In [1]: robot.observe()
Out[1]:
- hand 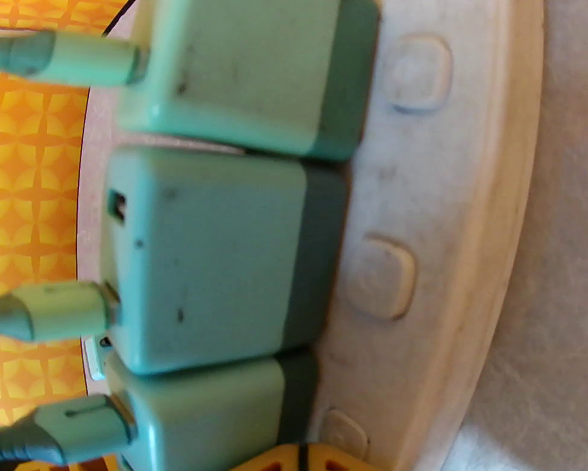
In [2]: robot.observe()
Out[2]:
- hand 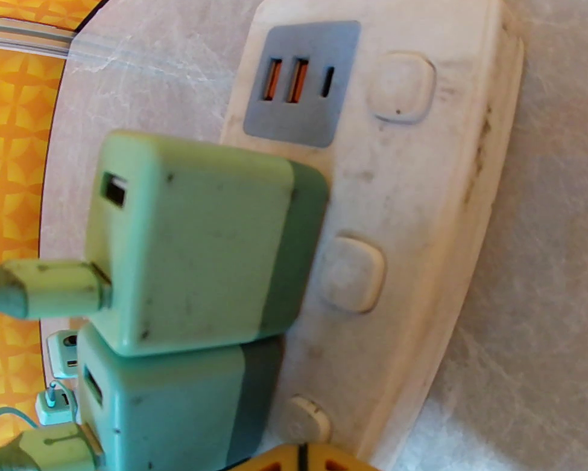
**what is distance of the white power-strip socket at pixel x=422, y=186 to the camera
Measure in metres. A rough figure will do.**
0.08m

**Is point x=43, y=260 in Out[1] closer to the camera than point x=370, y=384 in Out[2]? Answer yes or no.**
no

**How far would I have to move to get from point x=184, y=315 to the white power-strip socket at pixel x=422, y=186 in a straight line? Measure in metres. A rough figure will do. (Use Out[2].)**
0.05m

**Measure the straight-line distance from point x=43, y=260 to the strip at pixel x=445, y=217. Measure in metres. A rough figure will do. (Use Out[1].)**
0.56m

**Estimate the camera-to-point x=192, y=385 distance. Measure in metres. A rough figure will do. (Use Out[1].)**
0.07m

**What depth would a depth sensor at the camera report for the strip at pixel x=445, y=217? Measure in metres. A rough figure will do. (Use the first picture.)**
0.07m

